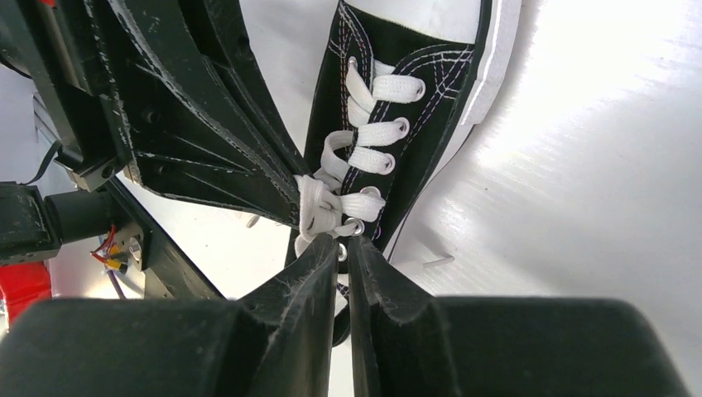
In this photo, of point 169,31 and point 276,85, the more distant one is point 276,85.
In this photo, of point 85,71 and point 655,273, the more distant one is point 655,273.
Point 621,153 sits 14.1 cm from the camera.
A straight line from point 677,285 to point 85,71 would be 23.0 cm long.
